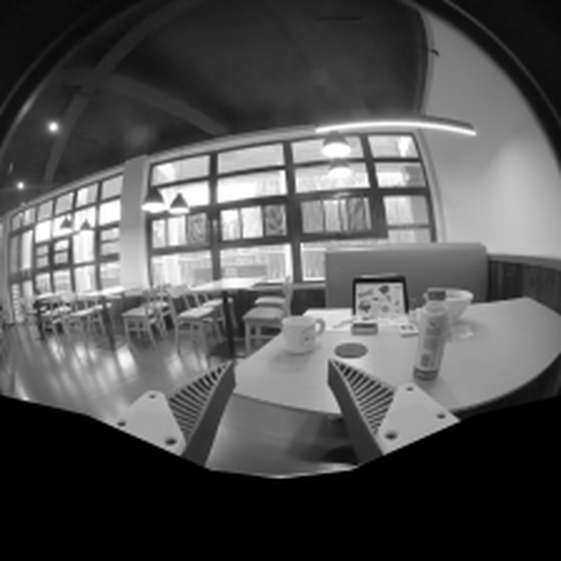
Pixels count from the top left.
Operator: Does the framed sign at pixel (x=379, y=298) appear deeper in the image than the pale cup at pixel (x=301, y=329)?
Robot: Yes.
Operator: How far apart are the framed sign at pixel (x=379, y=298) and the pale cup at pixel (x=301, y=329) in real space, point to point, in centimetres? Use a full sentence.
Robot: The distance of the framed sign at pixel (x=379, y=298) from the pale cup at pixel (x=301, y=329) is about 46cm.
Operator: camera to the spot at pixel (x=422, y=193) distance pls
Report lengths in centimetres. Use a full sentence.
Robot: The spot at pixel (x=422, y=193) has a depth from the camera of 242cm.
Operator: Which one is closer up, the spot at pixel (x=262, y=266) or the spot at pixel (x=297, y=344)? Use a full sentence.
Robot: Of the spot at pixel (x=297, y=344) and the spot at pixel (x=262, y=266), the one nearer the lens is the spot at pixel (x=297, y=344).
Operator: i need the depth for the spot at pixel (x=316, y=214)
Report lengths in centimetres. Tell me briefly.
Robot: The depth of the spot at pixel (x=316, y=214) is 273cm.
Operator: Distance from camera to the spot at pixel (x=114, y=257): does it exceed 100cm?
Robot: Yes.
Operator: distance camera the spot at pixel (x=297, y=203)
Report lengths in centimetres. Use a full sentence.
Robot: The spot at pixel (x=297, y=203) has a depth from the camera of 275cm.
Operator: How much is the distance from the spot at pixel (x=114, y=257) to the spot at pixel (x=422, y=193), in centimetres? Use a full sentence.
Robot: The segment joining the spot at pixel (x=114, y=257) and the spot at pixel (x=422, y=193) has a length of 507cm.
